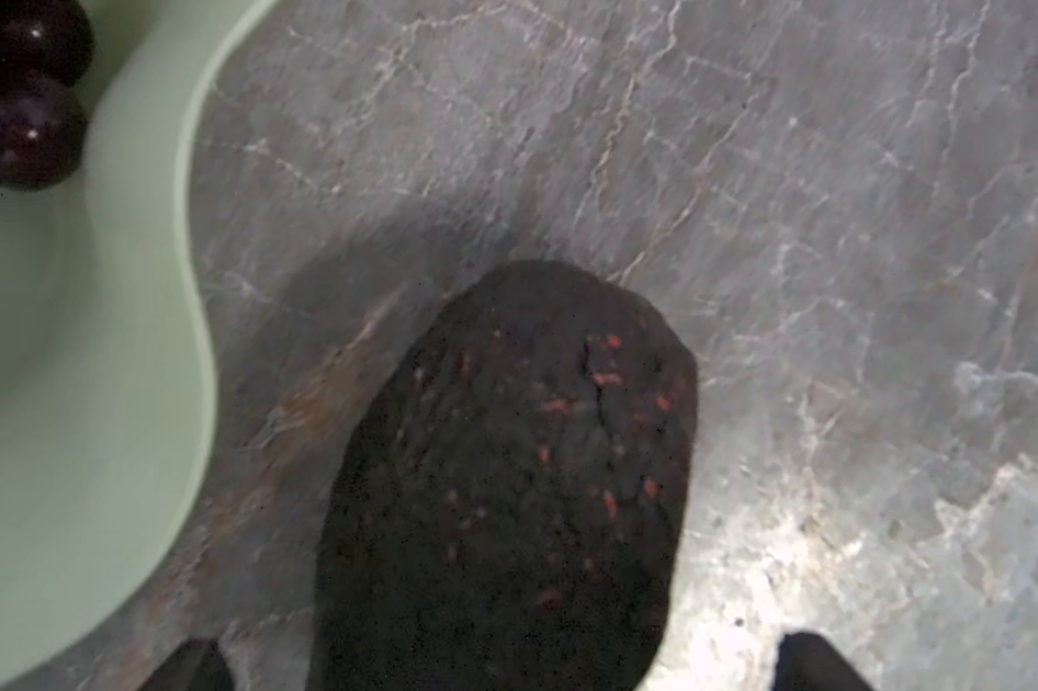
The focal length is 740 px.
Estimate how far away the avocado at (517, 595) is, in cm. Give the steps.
Physical size ≈ 4.8 cm
Edges: (316, 560), (666, 621)
Size in pixels = √((666 − 316)² + (621 − 560)²) = 355 px
Depth = focal length × physical size ÷ size in pixels = 740 × 4.8 ÷ 355 = 10.0 cm
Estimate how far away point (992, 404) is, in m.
0.143
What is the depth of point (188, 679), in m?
0.085
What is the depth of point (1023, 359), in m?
0.144
